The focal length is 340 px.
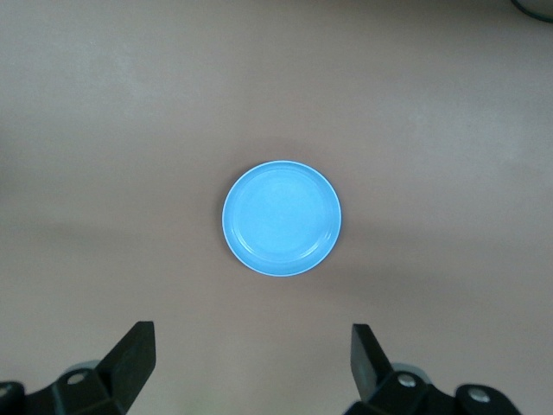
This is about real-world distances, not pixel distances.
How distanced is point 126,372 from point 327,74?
51.4 centimetres

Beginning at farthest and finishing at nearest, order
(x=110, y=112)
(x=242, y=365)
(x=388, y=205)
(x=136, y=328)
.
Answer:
(x=242, y=365) > (x=388, y=205) > (x=110, y=112) > (x=136, y=328)

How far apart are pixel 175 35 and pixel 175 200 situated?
258mm

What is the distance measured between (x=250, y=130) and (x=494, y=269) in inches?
20.28

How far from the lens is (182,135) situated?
0.540 m

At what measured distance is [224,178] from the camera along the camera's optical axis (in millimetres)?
558

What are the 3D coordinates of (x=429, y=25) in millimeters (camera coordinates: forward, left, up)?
(529, -240, 293)

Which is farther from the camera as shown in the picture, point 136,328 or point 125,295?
point 125,295

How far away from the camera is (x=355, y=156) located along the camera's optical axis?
56.3cm

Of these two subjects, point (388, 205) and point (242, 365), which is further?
point (242, 365)

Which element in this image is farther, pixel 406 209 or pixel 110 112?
pixel 406 209

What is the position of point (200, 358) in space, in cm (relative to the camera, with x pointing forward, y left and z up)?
(62.0, 14.6, -27.9)

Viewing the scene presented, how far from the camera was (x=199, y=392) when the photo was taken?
634 millimetres

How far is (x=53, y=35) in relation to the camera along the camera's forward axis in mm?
500

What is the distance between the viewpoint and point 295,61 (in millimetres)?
528

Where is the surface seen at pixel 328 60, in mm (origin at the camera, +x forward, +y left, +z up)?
(531, -80, 236)

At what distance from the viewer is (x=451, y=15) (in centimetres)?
52.8

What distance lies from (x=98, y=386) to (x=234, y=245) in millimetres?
464

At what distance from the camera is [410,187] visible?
0.579 meters

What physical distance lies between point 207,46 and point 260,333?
499 millimetres

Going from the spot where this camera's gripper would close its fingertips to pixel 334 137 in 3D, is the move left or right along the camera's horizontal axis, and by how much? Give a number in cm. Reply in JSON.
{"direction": "right", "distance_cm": 10.4}

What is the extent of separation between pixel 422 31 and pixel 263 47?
25.6 centimetres

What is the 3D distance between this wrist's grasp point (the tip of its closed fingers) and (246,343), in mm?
496

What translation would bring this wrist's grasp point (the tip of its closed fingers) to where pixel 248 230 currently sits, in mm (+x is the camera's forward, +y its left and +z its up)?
(407, 41, 23)

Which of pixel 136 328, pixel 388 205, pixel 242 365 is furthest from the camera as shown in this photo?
pixel 242 365

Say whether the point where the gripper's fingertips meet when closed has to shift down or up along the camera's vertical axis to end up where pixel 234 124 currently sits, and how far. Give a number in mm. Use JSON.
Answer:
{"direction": "up", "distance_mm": 197}

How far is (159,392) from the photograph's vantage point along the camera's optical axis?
629mm
